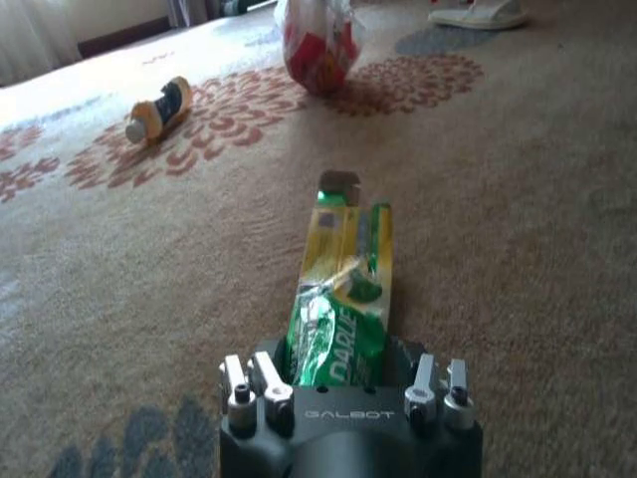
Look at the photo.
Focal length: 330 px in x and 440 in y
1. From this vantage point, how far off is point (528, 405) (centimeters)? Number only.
18.0
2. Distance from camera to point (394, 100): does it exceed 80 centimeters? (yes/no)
No
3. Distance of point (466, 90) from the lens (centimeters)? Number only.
52.4
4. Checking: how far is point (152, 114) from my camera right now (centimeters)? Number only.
66.0
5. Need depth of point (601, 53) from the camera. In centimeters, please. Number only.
51.0
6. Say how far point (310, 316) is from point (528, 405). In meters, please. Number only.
0.133
